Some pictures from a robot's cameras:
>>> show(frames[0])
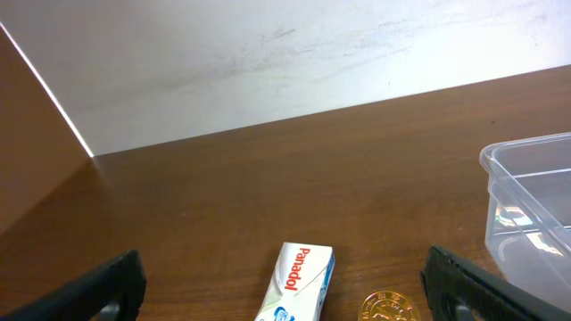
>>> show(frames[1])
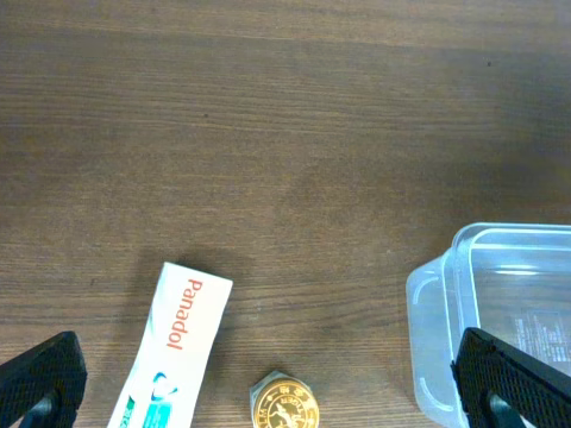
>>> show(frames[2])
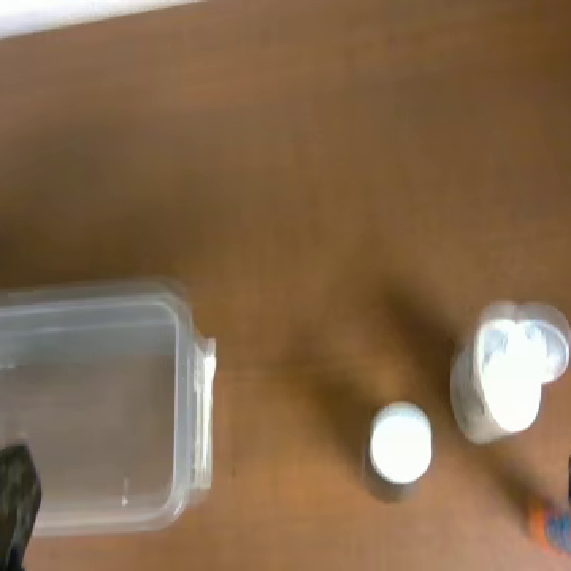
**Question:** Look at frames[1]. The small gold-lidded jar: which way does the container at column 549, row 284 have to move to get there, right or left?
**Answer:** Left.

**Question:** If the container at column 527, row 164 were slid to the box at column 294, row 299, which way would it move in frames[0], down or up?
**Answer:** Down.

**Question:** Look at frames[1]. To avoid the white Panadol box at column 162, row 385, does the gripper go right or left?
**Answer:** Right.

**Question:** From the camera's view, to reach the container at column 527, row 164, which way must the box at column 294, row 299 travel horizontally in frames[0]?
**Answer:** Right.

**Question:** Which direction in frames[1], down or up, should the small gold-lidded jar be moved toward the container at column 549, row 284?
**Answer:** Up.

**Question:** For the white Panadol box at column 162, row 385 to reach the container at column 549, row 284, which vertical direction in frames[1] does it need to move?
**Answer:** Up.

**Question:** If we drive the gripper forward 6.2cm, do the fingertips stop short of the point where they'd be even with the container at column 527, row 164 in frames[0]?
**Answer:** Yes.

